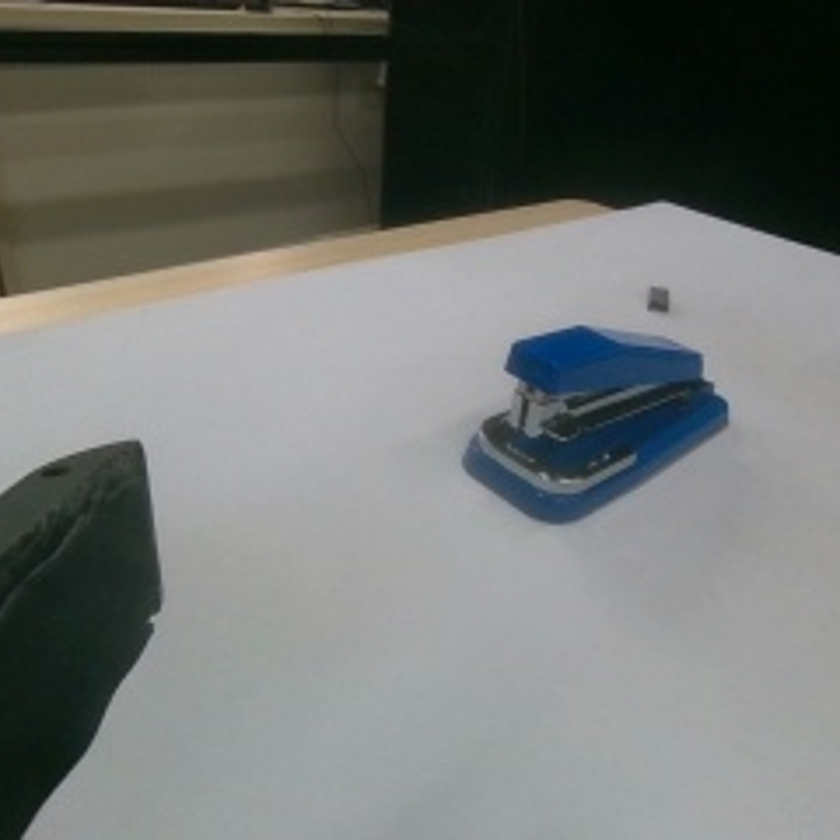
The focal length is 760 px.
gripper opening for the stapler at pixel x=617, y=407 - 0.071m
